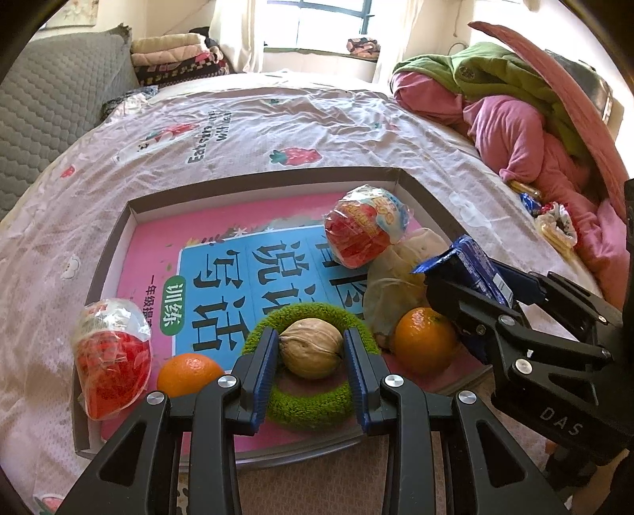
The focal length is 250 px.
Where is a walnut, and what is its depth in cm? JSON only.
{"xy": [311, 351], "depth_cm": 11.5}
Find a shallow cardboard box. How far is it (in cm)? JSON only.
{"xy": [258, 182], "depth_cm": 22.4}
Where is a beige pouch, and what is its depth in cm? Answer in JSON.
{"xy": [396, 273], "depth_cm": 14.9}
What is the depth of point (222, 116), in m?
0.403
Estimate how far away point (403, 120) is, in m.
0.497
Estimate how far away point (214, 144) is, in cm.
32.1
